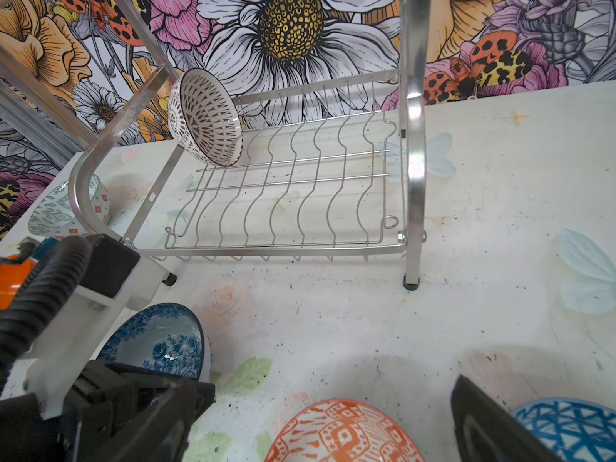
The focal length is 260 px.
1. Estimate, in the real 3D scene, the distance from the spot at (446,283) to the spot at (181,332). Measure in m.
0.280 m
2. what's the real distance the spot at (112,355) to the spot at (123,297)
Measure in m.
0.145 m
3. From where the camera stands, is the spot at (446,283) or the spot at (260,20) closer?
the spot at (446,283)
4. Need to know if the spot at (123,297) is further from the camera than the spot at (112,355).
no
